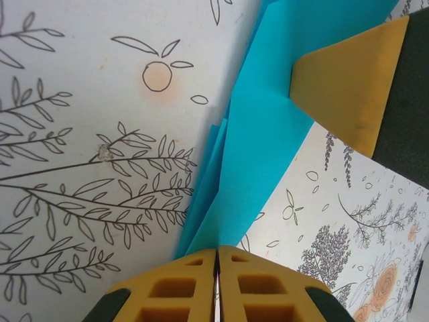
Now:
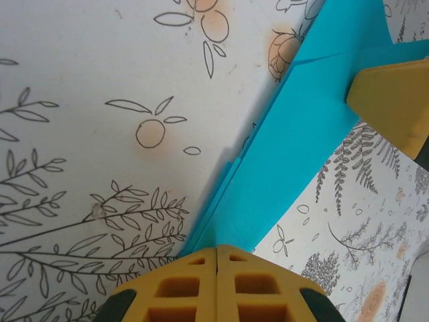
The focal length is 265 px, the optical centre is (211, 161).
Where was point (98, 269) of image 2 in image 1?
[105, 216]
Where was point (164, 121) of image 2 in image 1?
[171, 64]
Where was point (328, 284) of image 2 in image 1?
[339, 260]
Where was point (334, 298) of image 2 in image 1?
[345, 275]
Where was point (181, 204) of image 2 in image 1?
[189, 155]
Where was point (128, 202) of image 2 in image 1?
[135, 147]
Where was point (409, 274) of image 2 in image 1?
[421, 259]
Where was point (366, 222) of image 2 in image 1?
[377, 198]
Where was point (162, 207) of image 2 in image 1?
[169, 156]
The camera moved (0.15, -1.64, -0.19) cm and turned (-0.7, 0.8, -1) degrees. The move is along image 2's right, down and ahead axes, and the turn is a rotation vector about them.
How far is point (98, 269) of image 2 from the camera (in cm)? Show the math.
Match in image 1: (105, 216)
Lens distortion: small
Corrected for the turn = (105, 216) rotated by (0.7, -0.8, 1) degrees = (100, 211)
Disparity in y = 211 - 269 = -58 px
Pixels from centre = 211 - 161 = 50 px
Depth = (focal length * move down - pixels from centre * move ahead) / disparity = (265 * (-1.64) - 50 * (-0.19)) / (-58) = (-434.6 - (-9.5)) / (-58) = -425.1 / (-58) = 7.3 cm
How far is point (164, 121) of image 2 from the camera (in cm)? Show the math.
Match in image 1: (171, 64)
Lens distortion: small
Corrected for the turn = (171, 64) rotated by (0.7, -0.8, 1) degrees = (169, 59)
Disparity in y = 59 - 121 = -62 px
Pixels from centre = 59 - 161 = -102 px
Depth = (focal length * move down - pixels from centre * move ahead) / disparity = (265 * (-1.64) - (-102) * (-0.19)) / (-62) = (-434.6 - 19.38) / (-62) = -453.98 / (-62) = 7.3 cm
